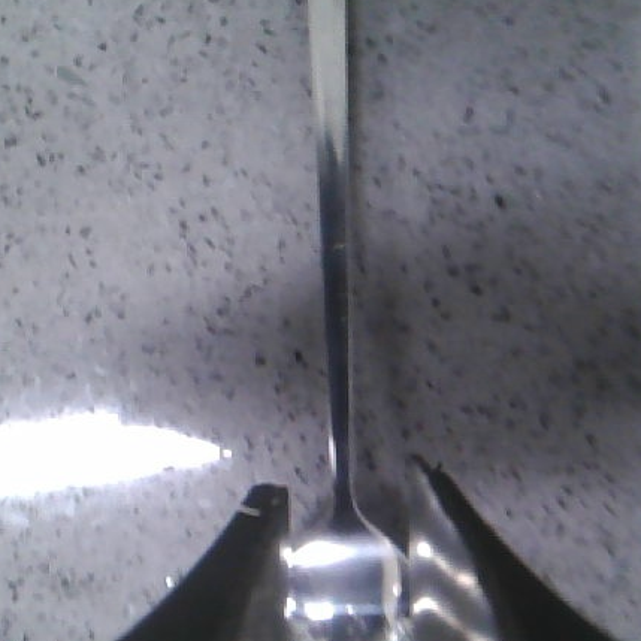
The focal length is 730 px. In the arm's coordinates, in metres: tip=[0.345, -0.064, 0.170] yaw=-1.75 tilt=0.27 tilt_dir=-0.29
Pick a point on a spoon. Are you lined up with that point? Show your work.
Spoon: at (347, 570)
Going straight down, the gripper lands at: (349, 445)
Gap right in the picture ≈ -0.001 m
Gap up in the picture ≈ -0.029 m
Picture right, in the arm's axes = (cos(yaw), sin(yaw)) = (cos(-1.75), sin(-1.75)) = (-0.178, -0.984)
Picture up, in the arm's axes = (-sin(yaw), cos(yaw)) = (0.984, -0.178)
Move = gap right * picture right + gap up * picture up = -0.001 * (-0.178, -0.984) + (-0.029) * (0.984, -0.178) = (-0.028, 0.006) m
Target = tip + move = (0.345, -0.064) + (-0.028, 0.006) = (0.317, -0.058) m
Distance to move = sqrt((-0.028)^2 + 0.006^2) = 0.029 m
Lined up (within 0.02 m)? 0.029 >= 0.02, so no
